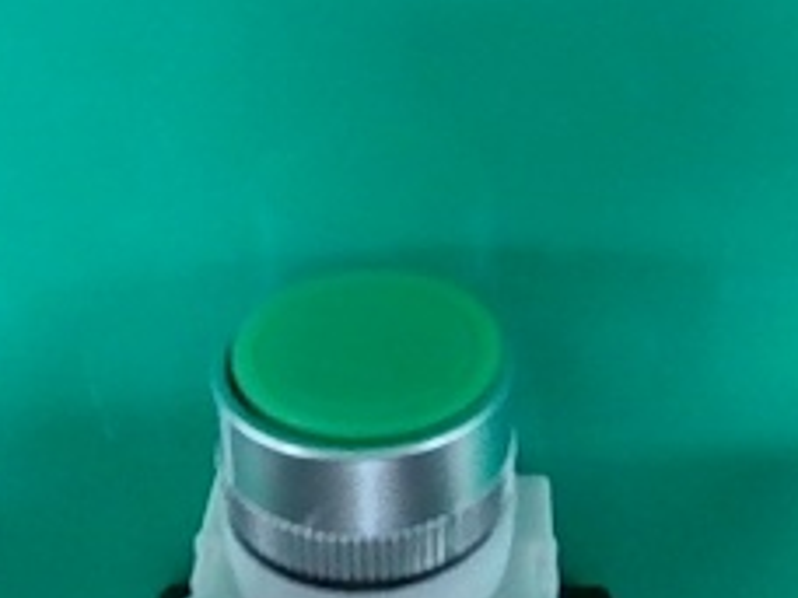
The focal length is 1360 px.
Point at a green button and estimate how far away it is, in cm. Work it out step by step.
Pixel: (365, 361)
Opposite edges: (232, 360), (502, 360)
Size in pixels = 502 − 232 = 270 px
True size ≈ 2.4 cm
Distance from the camera = focal length × true size / size in pixels = 1360 × 2.4 / 270 = 12.1 cm
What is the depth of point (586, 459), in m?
0.154
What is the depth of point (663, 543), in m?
0.160
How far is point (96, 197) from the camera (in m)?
0.134
